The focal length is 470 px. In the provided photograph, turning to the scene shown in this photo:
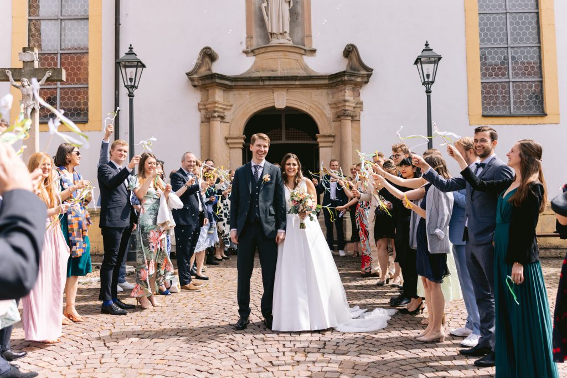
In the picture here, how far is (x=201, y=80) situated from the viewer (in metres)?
12.1

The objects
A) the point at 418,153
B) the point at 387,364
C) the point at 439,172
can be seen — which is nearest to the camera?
the point at 387,364

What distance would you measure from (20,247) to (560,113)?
45.3 feet

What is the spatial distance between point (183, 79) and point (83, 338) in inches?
345

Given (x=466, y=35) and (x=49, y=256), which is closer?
(x=49, y=256)

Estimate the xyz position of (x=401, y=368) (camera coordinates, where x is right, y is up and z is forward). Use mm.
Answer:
(960, -1463, 3811)

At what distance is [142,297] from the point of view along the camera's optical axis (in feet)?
19.9

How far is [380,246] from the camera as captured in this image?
291 inches

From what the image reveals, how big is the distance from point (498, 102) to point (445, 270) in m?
9.69

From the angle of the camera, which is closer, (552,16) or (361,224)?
(361,224)

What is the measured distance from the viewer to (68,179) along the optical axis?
5262mm

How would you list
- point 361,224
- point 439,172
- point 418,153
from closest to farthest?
point 439,172, point 361,224, point 418,153

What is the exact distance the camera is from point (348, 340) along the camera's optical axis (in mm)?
4629

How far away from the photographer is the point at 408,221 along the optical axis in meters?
5.93

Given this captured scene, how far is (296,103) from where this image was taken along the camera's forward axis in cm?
1250

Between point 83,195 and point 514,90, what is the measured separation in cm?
1176

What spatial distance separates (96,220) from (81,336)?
25.0ft

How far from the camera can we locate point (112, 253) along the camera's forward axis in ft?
19.1

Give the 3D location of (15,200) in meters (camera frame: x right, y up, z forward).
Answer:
(-0.74, -0.03, 1.30)

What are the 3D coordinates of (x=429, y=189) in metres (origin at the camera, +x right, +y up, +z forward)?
(1.46, 0.00, 4.66)

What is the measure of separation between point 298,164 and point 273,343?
6.86 ft

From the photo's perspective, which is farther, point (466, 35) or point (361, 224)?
point (466, 35)

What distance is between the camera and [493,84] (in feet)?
41.7
